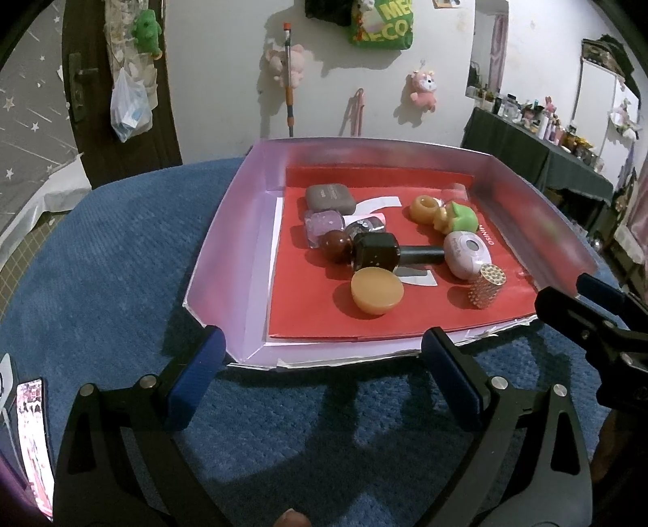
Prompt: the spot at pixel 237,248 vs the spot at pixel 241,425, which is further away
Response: the spot at pixel 237,248

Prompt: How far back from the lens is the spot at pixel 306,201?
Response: ~27.6 cm

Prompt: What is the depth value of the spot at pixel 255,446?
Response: ~11.0 cm

